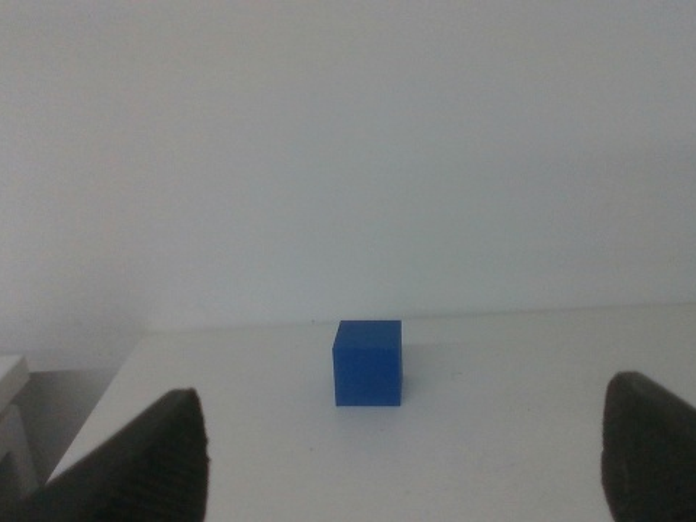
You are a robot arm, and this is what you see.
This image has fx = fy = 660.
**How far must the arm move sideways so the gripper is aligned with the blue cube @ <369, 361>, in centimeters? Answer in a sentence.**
Lining my fingers up with the blue cube @ <369, 361> takes a sideways move of 1.8 cm left.

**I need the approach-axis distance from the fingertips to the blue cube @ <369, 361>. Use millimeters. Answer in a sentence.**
Ignoring sideways offset, the blue cube @ <369, 361> is ahead of the fingertips along the approach axis by 340 mm.

